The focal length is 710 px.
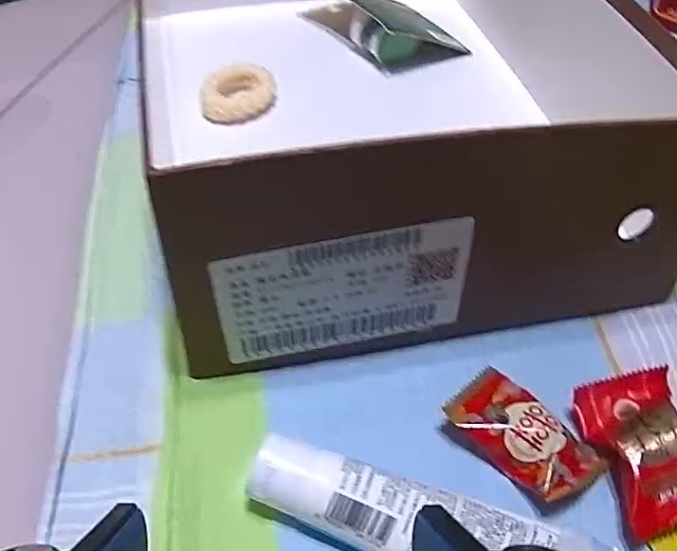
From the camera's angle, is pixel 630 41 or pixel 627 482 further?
pixel 630 41

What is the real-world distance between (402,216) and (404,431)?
0.095m

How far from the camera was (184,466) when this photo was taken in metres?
0.279

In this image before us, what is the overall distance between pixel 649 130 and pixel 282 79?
272 mm

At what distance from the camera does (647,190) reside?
27.7 centimetres

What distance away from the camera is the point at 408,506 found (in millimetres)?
249

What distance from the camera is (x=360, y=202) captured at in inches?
9.70

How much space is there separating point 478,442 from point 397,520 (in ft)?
0.178

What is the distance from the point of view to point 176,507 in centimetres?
26.6

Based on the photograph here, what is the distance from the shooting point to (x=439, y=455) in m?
0.287

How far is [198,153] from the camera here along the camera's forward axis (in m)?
0.406

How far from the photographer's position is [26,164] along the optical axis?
0.411m

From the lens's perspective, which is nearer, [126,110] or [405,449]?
[405,449]

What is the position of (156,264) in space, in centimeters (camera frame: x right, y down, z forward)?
(-9.2, -0.7, 35.3)

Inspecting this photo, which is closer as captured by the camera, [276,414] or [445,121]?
[276,414]

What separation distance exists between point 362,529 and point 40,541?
0.427 feet

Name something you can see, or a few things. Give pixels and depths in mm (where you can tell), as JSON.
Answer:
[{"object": "ring-shaped biscuit", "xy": [240, 92]}, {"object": "dark green sachet", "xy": [392, 33], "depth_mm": 458}, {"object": "white tube", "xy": [371, 497], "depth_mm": 249}]

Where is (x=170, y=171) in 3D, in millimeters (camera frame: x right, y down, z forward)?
(-53, -34, 218)
